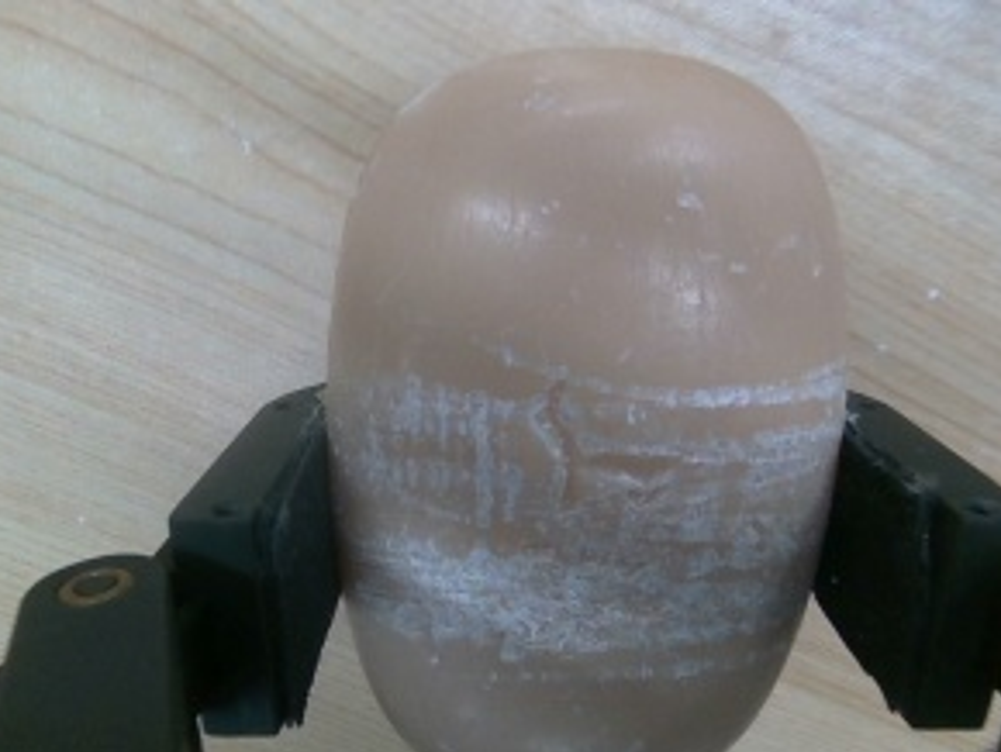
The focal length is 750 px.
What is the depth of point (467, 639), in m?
0.08
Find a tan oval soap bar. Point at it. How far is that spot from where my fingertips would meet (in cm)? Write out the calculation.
Where the fingertips would meet: at (586, 457), depth ~ 11.2 cm
Tan oval soap bar: at (585, 391), depth ~ 6.7 cm
Ahead = object depth - fingertip depth = 6.7 - 11.2 = -4.5 cm
Right of the fingertips ~ -0.4 cm
Down from the fingertips ~ -0.8 cm
Total distance = sqrt(ahead**2 + right**2 + down**2) = sqrt((-4.5)**2 + (-0.4)**2 + (-0.8)**2) = 4.6 cm
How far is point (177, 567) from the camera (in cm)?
6.7
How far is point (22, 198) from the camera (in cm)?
11.5
